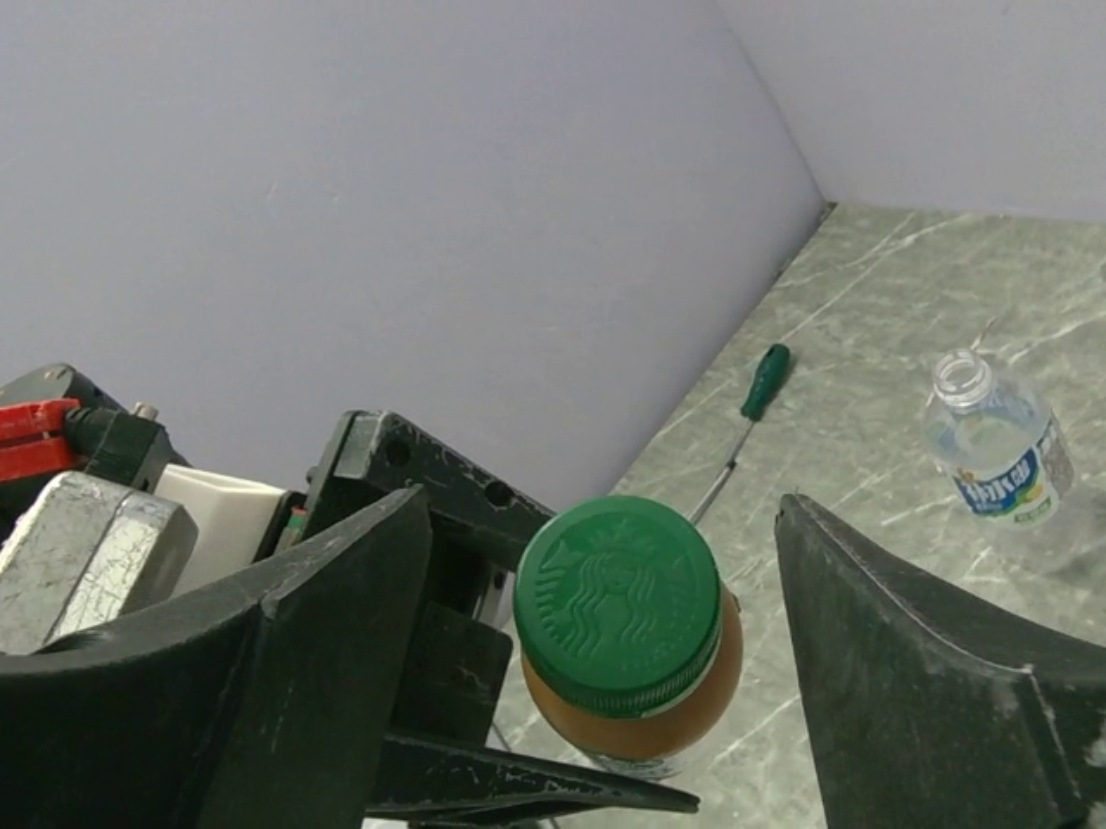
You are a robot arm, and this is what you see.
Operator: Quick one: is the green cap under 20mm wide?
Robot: no
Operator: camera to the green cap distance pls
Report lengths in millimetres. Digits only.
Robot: 134
